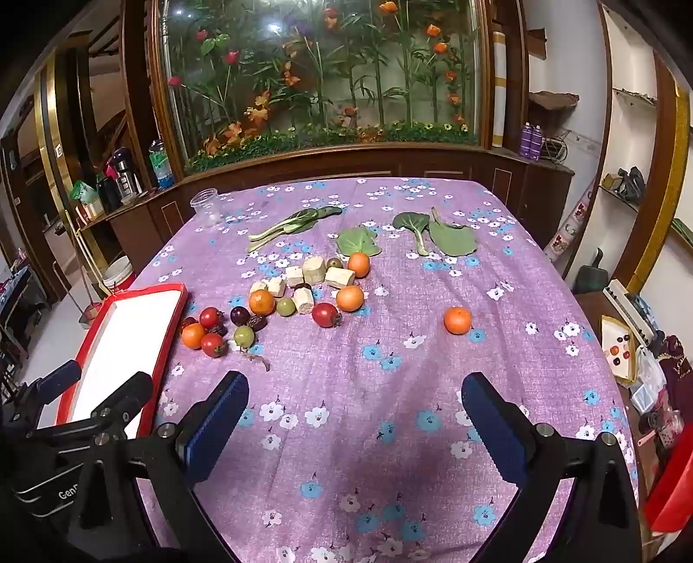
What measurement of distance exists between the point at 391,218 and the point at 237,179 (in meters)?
1.151

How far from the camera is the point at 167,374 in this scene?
0.283 metres

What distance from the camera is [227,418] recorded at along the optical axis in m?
0.082

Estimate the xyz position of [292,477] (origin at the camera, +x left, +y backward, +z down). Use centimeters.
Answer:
(5.6, -19.9, 16.4)

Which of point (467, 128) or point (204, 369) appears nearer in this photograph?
point (204, 369)

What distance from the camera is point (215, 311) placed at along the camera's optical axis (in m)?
0.336

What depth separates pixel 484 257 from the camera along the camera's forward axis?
0.419 metres

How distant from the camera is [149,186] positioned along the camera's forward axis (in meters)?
1.214

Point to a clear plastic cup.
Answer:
[207,208]

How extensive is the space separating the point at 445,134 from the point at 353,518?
1.598 meters

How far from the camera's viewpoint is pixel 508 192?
1272 mm

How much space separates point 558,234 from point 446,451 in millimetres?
1554

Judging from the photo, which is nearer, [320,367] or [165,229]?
[320,367]

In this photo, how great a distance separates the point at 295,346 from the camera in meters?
0.314

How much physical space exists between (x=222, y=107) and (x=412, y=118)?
3.500 feet

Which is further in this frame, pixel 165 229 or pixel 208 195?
pixel 165 229

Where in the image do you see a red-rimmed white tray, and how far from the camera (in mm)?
(171,334), 319 mm

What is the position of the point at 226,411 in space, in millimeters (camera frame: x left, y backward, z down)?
(46, -82, 41)

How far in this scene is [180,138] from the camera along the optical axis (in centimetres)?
112.4
